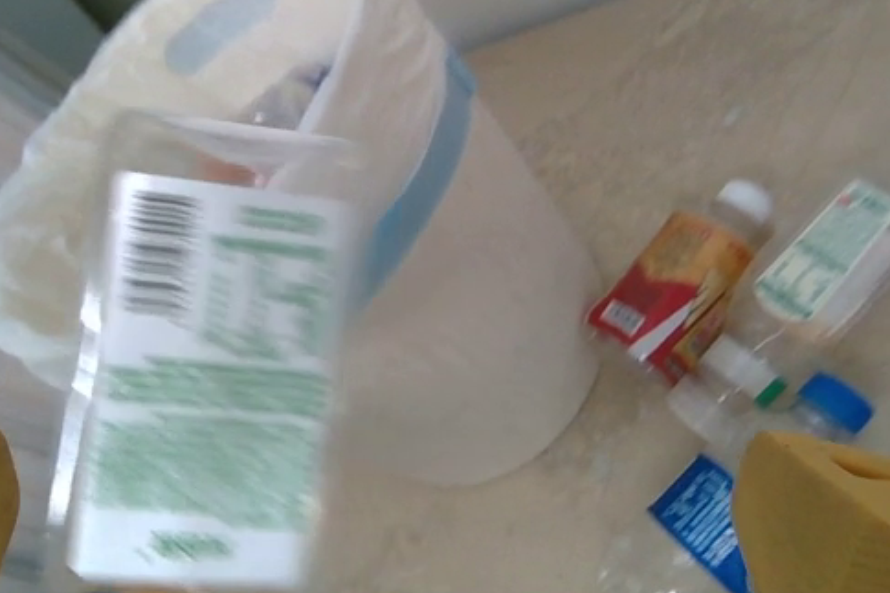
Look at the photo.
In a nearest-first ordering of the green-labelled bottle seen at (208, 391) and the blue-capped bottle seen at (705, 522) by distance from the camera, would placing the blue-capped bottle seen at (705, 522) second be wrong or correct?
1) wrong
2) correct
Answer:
2
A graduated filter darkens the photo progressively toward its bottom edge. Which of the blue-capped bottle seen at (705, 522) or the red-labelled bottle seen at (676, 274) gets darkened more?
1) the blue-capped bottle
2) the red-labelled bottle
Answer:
1
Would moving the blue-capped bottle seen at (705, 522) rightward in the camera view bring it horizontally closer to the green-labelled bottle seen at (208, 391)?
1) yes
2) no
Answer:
2
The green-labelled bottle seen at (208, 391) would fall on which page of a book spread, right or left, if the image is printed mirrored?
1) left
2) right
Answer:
2
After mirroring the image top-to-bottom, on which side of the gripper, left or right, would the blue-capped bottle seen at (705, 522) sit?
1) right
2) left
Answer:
1
